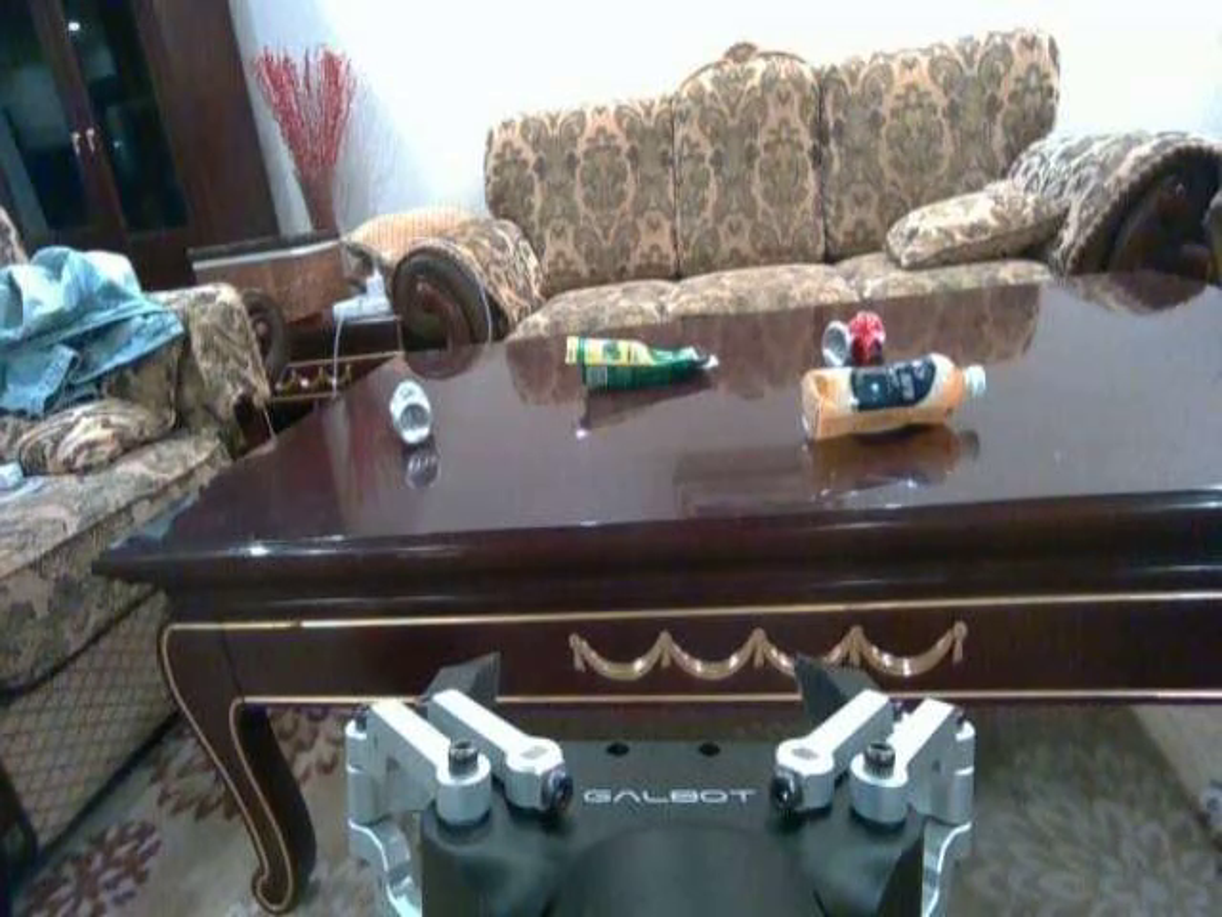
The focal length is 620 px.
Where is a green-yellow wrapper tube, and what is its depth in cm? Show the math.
Position in the image: (613, 363)
Opposite edges: (566, 361), (700, 371)
Size in pixels = sqrt((700 - 566)**2 + (371 - 361)**2) = 134 px
Real size ~ 23.4 cm
Distance from the camera = focal length * real size / size in pixels = 620 * 23.4 / 134 = 108.3 cm
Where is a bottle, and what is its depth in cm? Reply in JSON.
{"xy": [871, 400], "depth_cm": 74.3}
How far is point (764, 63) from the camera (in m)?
2.227
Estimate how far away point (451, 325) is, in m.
1.966
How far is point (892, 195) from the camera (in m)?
2.128
